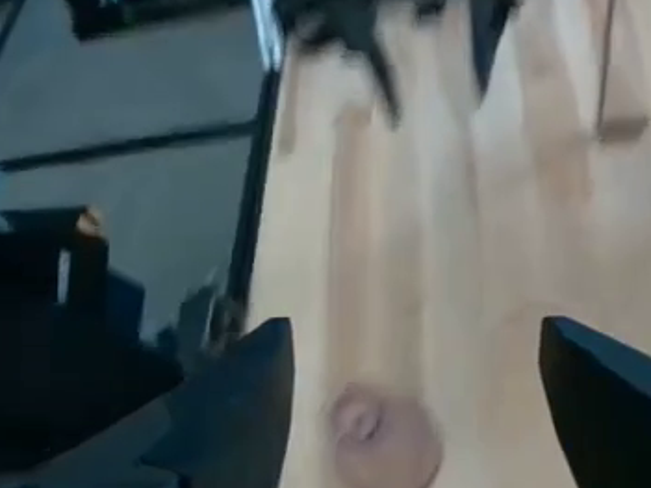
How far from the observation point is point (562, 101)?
1.628ft

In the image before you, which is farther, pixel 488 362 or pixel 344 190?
pixel 344 190

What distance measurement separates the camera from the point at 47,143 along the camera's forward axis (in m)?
2.080

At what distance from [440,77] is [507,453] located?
34.1 centimetres

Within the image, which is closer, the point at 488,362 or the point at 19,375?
the point at 488,362

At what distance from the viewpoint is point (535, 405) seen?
378mm

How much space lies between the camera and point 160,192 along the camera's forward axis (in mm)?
1792

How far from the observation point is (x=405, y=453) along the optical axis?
388 millimetres

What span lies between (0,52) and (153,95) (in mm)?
895

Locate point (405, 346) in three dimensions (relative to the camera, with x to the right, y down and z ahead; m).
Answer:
(0.058, 0.073, 0.428)

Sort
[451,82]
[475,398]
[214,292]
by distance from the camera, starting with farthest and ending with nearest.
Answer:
[451,82]
[214,292]
[475,398]

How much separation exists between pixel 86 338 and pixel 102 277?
132 millimetres

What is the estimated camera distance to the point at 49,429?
76.2 cm

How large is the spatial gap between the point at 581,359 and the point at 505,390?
0.322 meters

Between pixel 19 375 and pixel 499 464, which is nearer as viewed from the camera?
pixel 499 464

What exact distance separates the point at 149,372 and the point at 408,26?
1.678 feet

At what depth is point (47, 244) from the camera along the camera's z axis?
0.904m

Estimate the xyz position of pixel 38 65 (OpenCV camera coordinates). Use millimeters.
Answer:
(-1081, -673, 2364)

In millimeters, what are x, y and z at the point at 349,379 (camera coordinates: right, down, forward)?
(18, 96, 428)

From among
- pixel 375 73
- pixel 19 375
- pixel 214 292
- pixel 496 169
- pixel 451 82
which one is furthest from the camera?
pixel 19 375

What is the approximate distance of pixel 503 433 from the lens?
37.5cm

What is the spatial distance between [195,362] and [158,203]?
4.669ft

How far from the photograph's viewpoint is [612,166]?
1.476 ft
